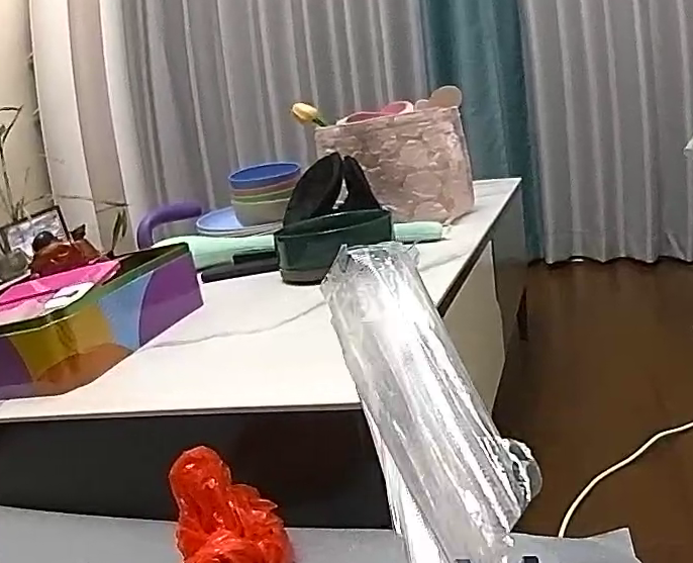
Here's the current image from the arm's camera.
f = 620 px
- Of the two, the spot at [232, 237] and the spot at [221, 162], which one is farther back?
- the spot at [221, 162]
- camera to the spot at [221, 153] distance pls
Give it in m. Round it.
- ~2.5 meters
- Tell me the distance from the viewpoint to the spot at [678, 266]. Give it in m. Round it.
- ~2.0 meters
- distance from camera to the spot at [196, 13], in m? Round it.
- ~2.3 meters
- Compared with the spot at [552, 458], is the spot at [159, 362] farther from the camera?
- no
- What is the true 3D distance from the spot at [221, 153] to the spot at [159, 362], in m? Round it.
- ~2.0 meters
